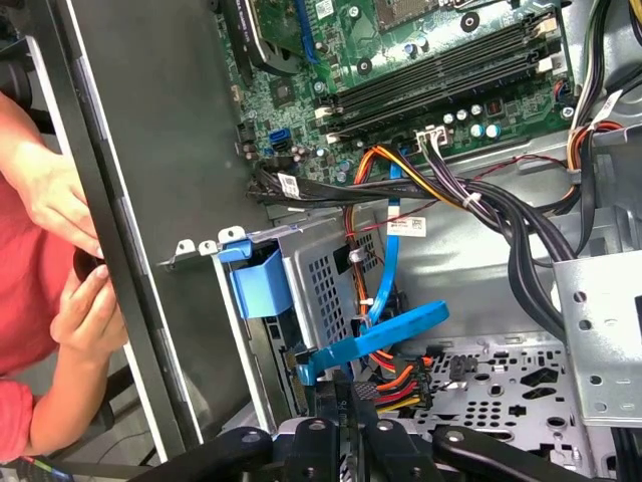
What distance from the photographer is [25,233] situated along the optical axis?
2.108 ft

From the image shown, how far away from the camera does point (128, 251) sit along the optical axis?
21.9cm

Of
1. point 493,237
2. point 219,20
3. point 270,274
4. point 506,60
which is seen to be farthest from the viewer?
point 219,20

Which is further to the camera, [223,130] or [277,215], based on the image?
[277,215]

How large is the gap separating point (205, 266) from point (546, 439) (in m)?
0.227

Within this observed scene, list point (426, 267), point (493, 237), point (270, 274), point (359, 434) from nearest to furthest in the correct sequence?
1. point (359, 434)
2. point (270, 274)
3. point (493, 237)
4. point (426, 267)

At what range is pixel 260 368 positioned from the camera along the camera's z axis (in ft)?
0.711

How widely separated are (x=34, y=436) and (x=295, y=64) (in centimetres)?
63.2

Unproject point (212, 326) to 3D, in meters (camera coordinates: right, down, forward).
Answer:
(-0.074, 0.057, 0.277)

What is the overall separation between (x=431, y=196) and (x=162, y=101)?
0.188 metres

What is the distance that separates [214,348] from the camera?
27.4 centimetres

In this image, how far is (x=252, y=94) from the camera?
1.117ft

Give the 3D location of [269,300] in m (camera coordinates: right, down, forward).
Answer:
(-0.025, 0.028, 0.199)

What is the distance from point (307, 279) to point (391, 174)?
0.098m

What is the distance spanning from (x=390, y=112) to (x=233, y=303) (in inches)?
6.71

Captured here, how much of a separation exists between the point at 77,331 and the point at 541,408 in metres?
0.449

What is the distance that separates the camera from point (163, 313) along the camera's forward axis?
0.732 feet

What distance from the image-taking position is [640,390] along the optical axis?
0.429ft

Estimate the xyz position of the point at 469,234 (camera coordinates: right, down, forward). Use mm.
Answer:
(115, -8, 302)

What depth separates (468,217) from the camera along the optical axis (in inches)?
11.79

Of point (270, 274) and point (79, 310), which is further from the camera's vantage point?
point (79, 310)

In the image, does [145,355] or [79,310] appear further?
[79,310]

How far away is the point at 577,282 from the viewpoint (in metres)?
0.132
